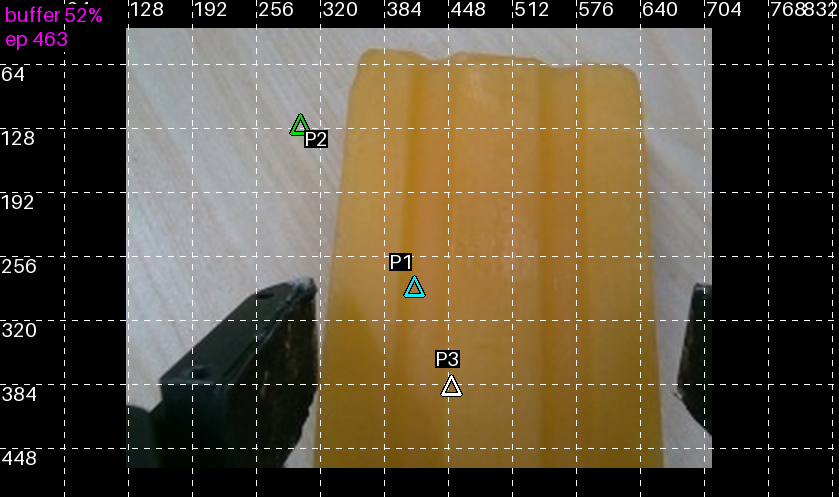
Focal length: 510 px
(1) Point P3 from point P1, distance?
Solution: About 0.9 inches
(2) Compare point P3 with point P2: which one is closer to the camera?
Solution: Point P3
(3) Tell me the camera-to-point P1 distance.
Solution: About 4.4 inches
